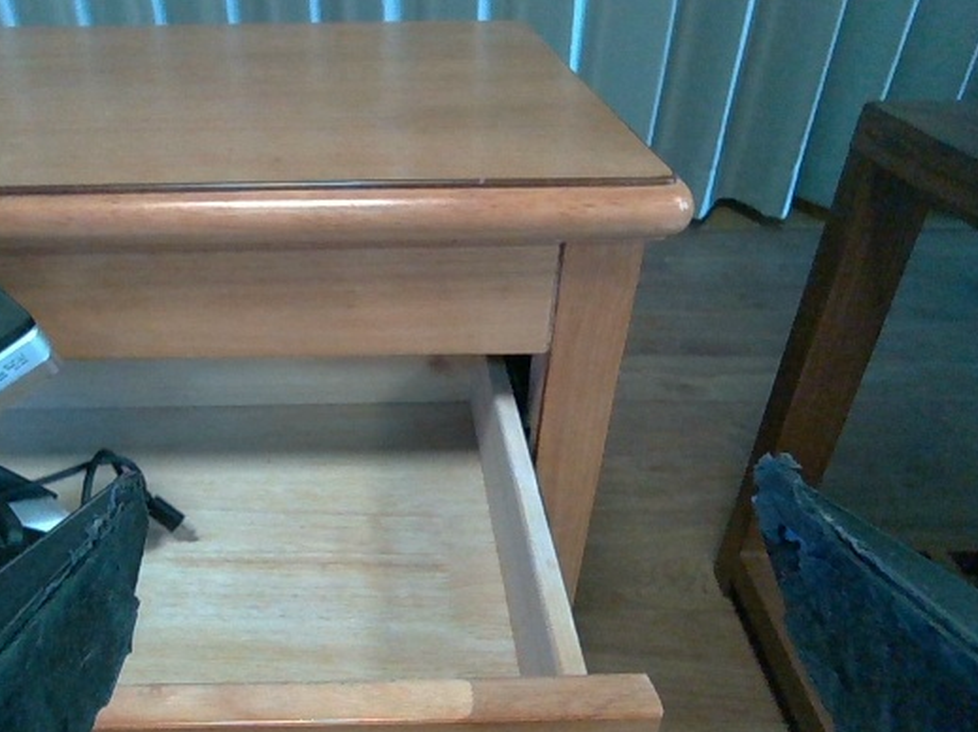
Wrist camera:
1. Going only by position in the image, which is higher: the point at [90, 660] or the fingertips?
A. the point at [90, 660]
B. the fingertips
B
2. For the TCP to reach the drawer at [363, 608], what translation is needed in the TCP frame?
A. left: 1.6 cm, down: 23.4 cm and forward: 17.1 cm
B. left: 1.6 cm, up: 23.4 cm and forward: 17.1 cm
A
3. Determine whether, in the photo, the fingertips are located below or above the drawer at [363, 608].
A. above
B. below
A
